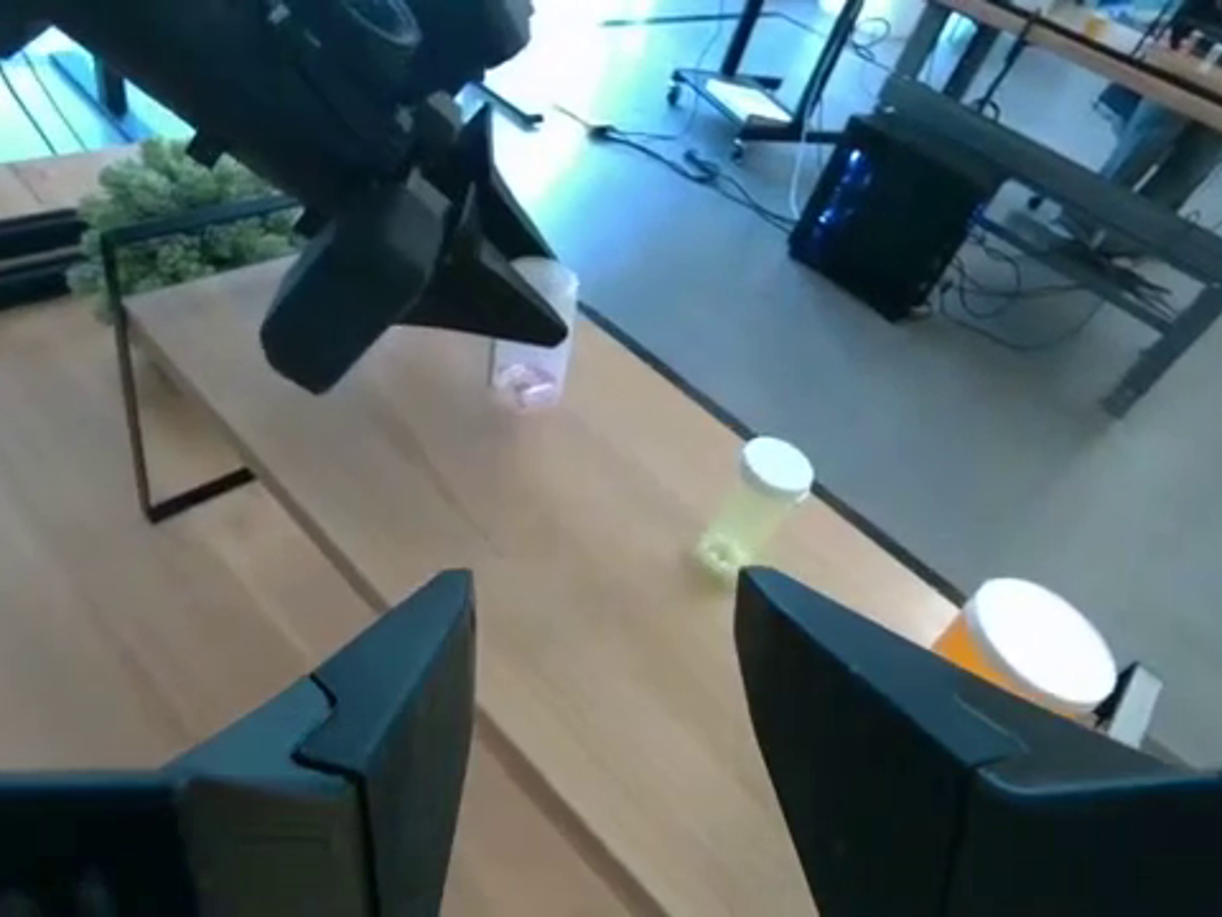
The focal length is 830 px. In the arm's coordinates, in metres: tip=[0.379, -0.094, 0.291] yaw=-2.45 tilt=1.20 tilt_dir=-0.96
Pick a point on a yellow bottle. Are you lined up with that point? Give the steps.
Yellow bottle: at (775, 469)
Spot straight below the gripper: below the image
Gap right in the image: about 0.091 m
Gap up in the image: about 0.144 m
Image right, in the arm's axes = (cos(yaw), sin(yaw)) = (cos(-2.45), sin(-2.45)) = (-0.770, -0.638)
Image up, in the arm's axes = (-sin(yaw), cos(yaw)) = (0.638, -0.770)
Move = gap right * image right + gap up * image up = 0.091 * (-0.770, -0.638) + 0.144 * (0.638, -0.770) = (0.022, -0.169) m
Target = tip + move = (0.379, -0.094) + (0.022, -0.169) = (0.401, -0.263) m
Length of the move = sqrt(0.022^2 + (-0.169)^2) = 0.170 m
Lined up (within 0.02 m)? 0.170 >= 0.02, so no
